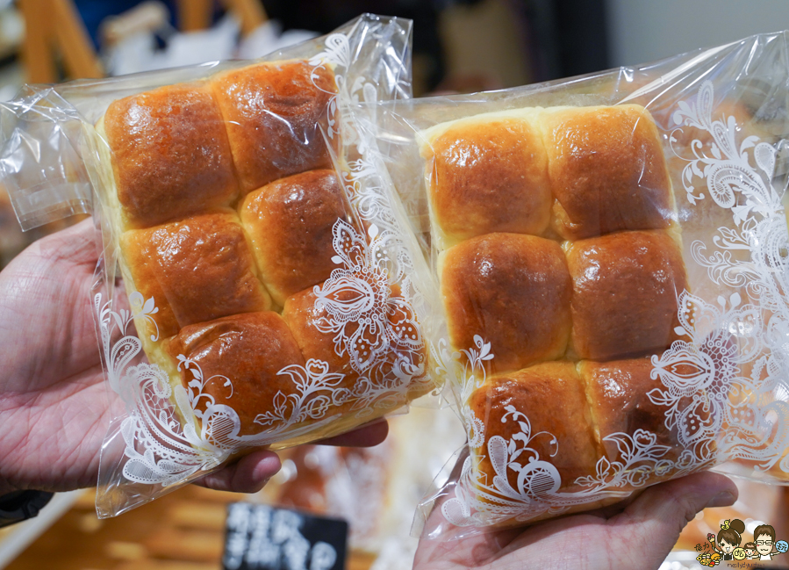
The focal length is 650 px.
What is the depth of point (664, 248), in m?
0.283
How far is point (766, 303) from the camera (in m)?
0.280
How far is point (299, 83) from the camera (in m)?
0.302
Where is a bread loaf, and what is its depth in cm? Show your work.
Pixel: (558, 298)
Edge pixels: (544, 108), (569, 508)
Span in pixels = √((569 - 544)² + (508 - 108)²) = 401 px
Physical span ≈ 17.5 cm
Depth = focal length × physical span / span in pixels = 650 × 17.5 / 401 = 28.4 cm
